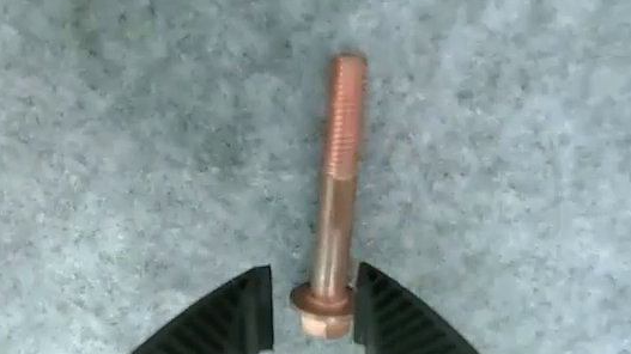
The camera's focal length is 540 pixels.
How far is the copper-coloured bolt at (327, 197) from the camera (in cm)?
14.5
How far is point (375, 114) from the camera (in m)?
0.14
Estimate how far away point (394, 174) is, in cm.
14.8
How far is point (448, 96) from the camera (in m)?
0.14
